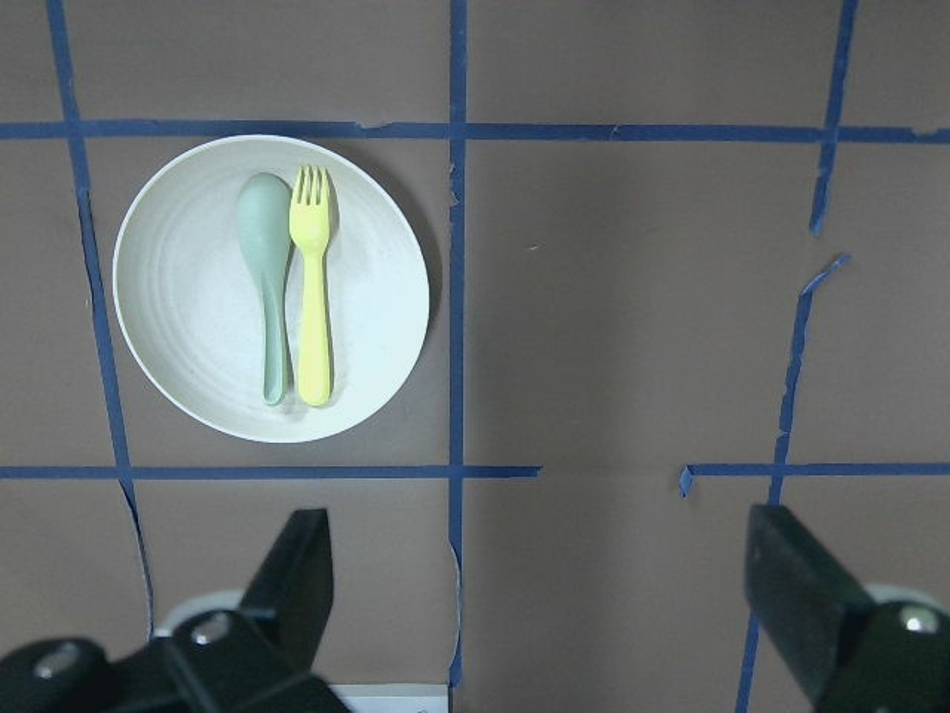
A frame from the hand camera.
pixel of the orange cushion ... can't see any orange cushion
